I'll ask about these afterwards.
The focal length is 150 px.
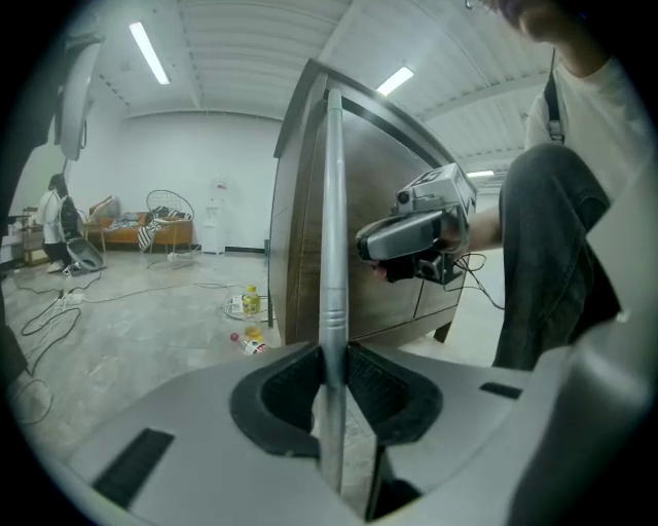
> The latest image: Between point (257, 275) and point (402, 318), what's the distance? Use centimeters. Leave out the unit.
143.7
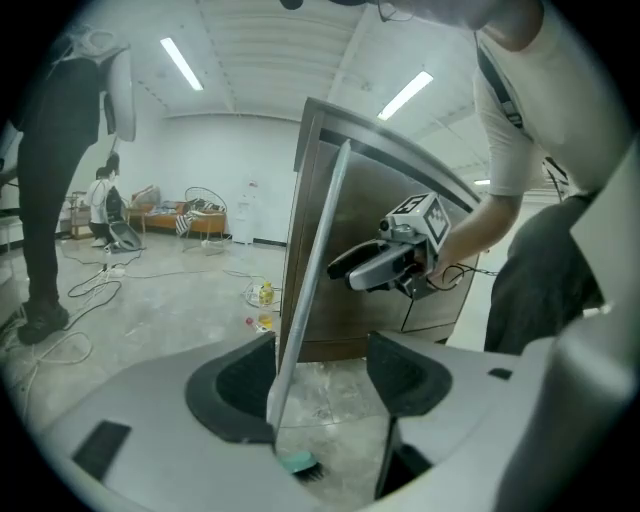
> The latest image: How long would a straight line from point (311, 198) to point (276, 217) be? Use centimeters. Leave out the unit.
298.4
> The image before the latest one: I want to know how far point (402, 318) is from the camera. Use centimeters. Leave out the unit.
40.5
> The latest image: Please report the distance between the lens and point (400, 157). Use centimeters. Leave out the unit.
30.9
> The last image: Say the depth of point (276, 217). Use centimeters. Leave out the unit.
301.7
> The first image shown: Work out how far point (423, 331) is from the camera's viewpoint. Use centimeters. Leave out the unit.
48.2
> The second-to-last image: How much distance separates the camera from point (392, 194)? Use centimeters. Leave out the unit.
29.8
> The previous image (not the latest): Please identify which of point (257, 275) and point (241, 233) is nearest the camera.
point (257, 275)
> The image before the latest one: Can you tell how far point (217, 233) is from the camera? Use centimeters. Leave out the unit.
216.2
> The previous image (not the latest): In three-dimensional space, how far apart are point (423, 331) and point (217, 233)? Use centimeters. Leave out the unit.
286.0
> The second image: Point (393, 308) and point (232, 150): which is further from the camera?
point (232, 150)
